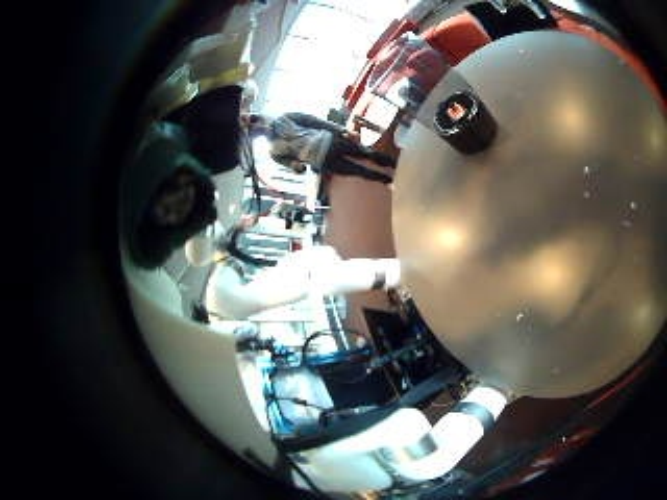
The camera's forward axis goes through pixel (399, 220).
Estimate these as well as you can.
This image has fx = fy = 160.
Could you check which is nearer to the camera, point [445, 201] or point [511, 309]? That's point [511, 309].
Could you check which is nearer to the camera, point [359, 196] or point [326, 207]? That's point [359, 196].
Could you check which is nearer to the camera, point [411, 180] or point [461, 190]? That's point [461, 190].
